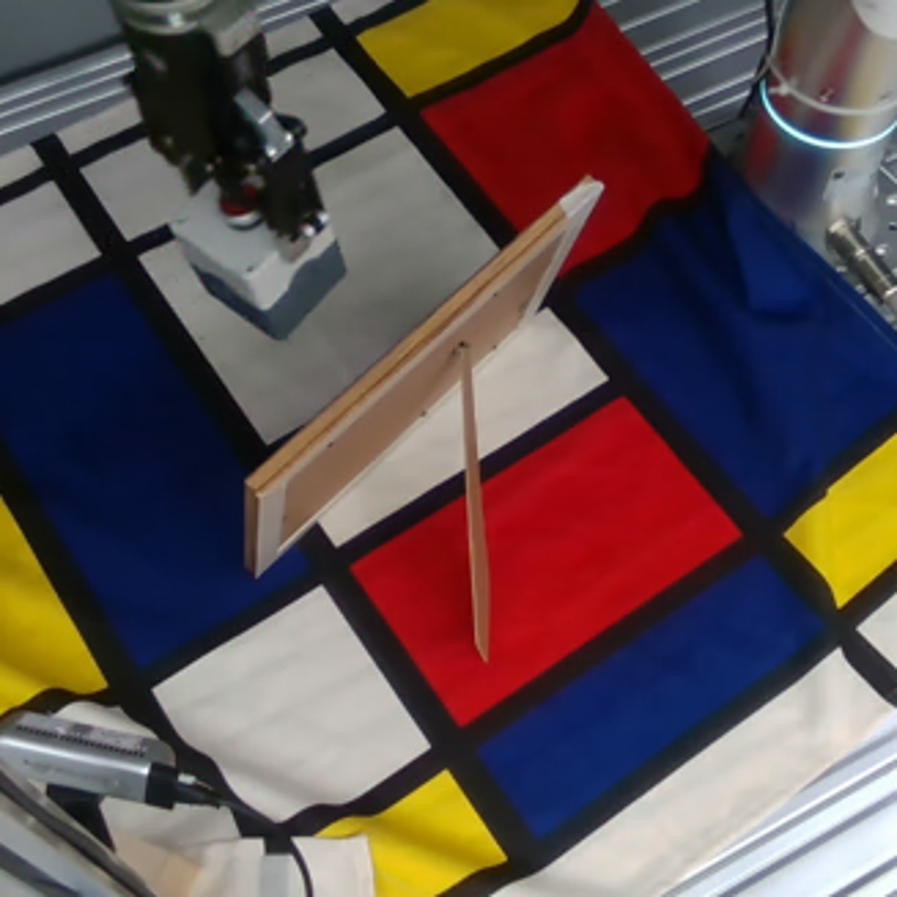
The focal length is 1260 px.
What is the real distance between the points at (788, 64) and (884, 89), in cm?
8.0
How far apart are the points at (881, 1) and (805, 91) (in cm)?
12.1
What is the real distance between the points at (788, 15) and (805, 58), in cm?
4.0
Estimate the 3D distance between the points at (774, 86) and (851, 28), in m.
0.11
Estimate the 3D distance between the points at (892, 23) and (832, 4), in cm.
4.8
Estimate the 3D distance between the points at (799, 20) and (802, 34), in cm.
1.1
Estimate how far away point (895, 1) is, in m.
0.93
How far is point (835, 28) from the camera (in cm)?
97.6
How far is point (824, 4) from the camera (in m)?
0.97
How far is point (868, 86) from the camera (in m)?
1.01
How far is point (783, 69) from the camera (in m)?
1.05
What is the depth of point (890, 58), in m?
0.99
